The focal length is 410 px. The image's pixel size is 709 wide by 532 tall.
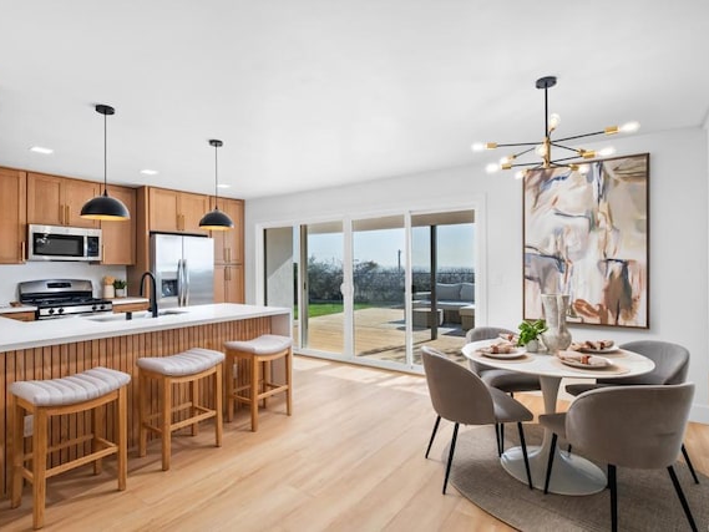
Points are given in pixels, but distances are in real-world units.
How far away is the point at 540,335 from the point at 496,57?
5.49ft

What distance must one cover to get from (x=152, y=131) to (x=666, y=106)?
12.3 ft

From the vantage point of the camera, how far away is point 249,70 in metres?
2.28

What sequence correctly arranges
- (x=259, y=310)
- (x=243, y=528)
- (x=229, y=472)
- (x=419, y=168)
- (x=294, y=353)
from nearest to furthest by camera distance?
(x=243, y=528), (x=229, y=472), (x=259, y=310), (x=419, y=168), (x=294, y=353)

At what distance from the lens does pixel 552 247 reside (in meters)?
3.85

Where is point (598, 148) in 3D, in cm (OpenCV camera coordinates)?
(215, -103, 371)

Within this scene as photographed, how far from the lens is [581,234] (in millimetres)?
3710

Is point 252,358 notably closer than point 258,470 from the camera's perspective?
No

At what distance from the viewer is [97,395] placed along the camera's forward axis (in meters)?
2.10

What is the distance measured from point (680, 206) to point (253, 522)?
379 cm

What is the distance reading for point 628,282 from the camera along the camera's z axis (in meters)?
3.53

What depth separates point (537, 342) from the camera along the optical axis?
105 inches

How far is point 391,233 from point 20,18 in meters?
3.87

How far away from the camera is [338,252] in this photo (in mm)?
5543

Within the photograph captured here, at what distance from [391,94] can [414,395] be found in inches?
109

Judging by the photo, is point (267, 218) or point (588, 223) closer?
point (588, 223)

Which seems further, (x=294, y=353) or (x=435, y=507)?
(x=294, y=353)

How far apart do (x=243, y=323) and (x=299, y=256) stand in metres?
2.26

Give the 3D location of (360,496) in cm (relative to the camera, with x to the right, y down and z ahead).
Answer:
(3, 126, 226)

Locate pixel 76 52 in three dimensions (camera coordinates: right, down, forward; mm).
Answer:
(-1412, -1082, 2047)

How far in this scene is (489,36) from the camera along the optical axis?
1.98m

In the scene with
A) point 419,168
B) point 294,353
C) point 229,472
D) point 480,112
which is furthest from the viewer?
point 294,353

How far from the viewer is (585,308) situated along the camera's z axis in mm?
3713
